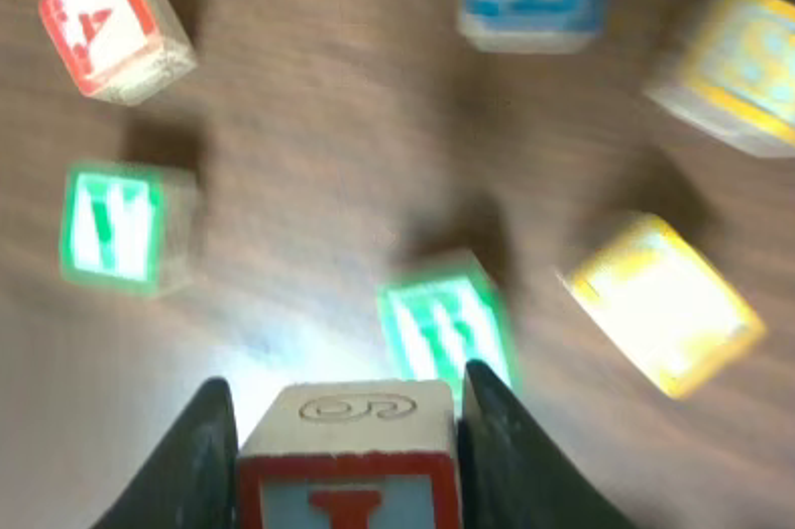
the yellow-lettered cube at column 648, row 289 - width: 3.0cm
viewer distance to the yellow-lettered cube at column 648, row 289: 16.7cm
the green-faced block at column 442, row 311 depth: 17.5cm
